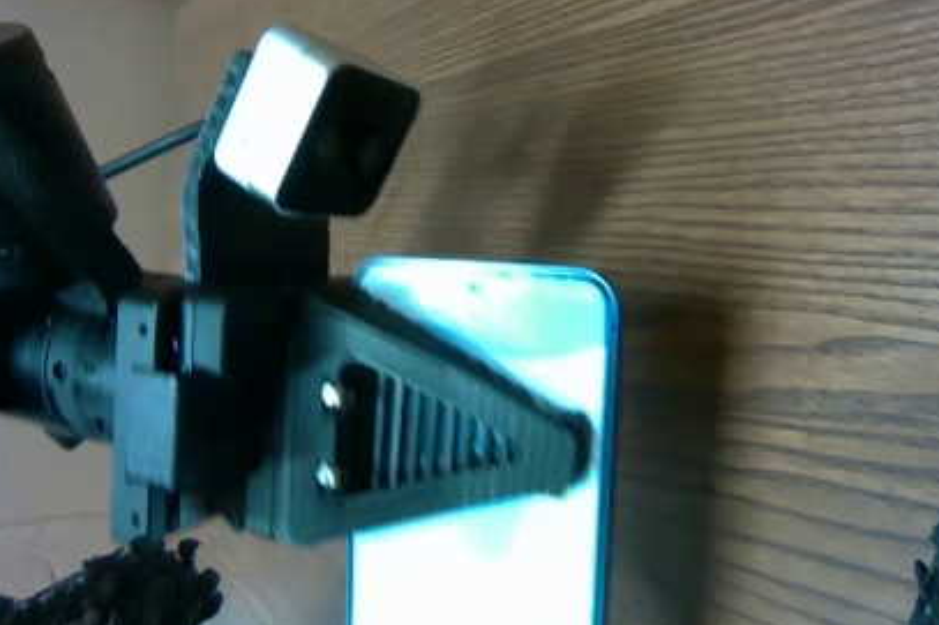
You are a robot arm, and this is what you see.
Q1. Determine the left-right offset of the phone at x=478, y=580 from the fingertips. Give it in cm.
A1. left by 2.2

